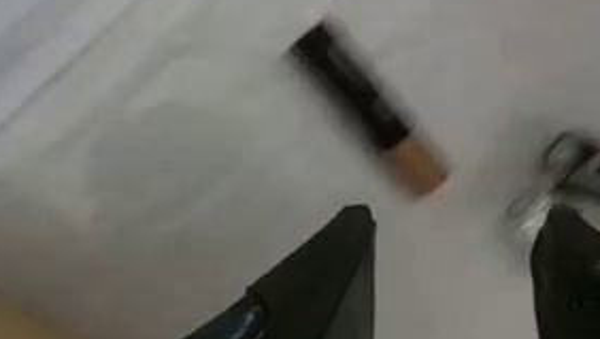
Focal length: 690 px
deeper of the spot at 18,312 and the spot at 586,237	the spot at 18,312
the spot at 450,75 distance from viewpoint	15.3 cm
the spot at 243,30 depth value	14.4 cm
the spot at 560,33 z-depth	15.8 cm
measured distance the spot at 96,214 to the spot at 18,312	2.3 cm
